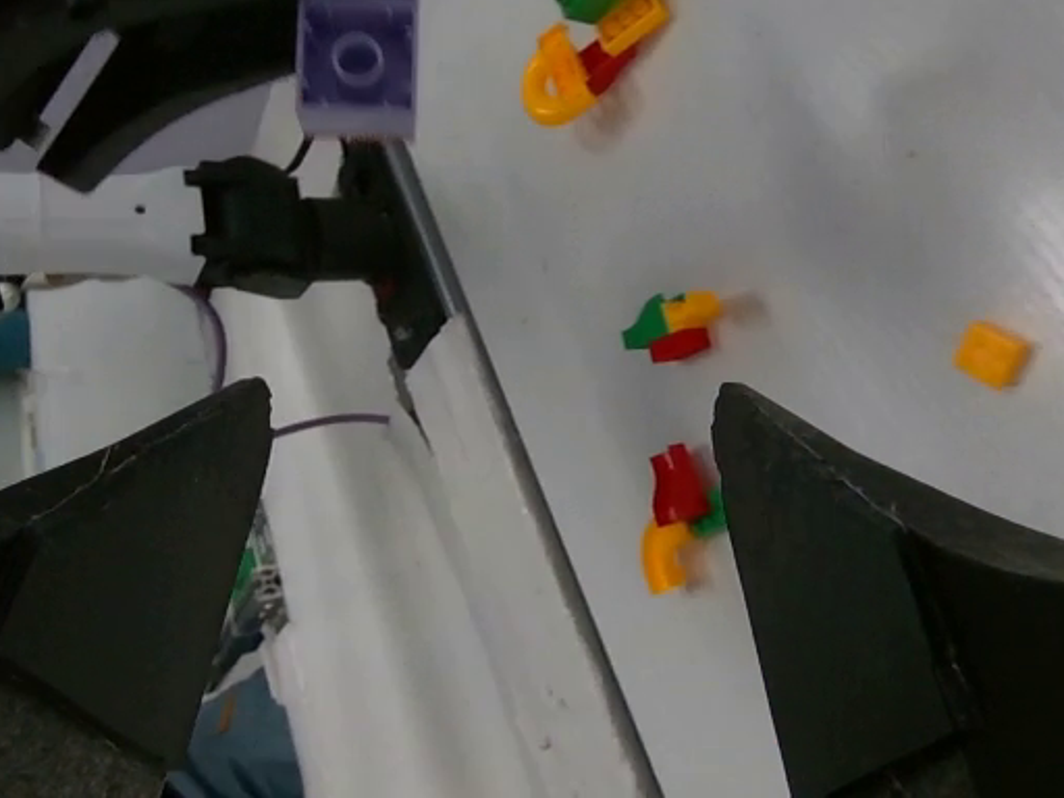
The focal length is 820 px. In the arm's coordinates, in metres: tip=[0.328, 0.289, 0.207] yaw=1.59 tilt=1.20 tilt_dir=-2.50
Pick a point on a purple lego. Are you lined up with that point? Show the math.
Purple lego: at (358, 38)
Going straight down, the gripper lands at: (1010, 348)
Gap right in the image ≈ -0.080 m
Gap up in the image ≈ 0.086 m
Image right, in the arm's axes = (cos(yaw), sin(yaw)) = (cos(1.59), sin(1.59)) = (-0.019, 1.000)
Image up, in the arm's axes = (-sin(yaw), cos(yaw)) = (-1.000, -0.019)
Move = gap right * image right + gap up * image up = -0.080 * (-0.019, 1.000) + 0.086 * (-1.000, -0.019) = (-0.084, -0.082) m
Target = tip + move = (0.328, 0.289) + (-0.084, -0.082) = (0.244, 0.207) m
Length of the move = sqrt((-0.084)^2 + (-0.082)^2) = 0.117 m
Lined up (within 0.02 m)? 0.117 >= 0.02, so no
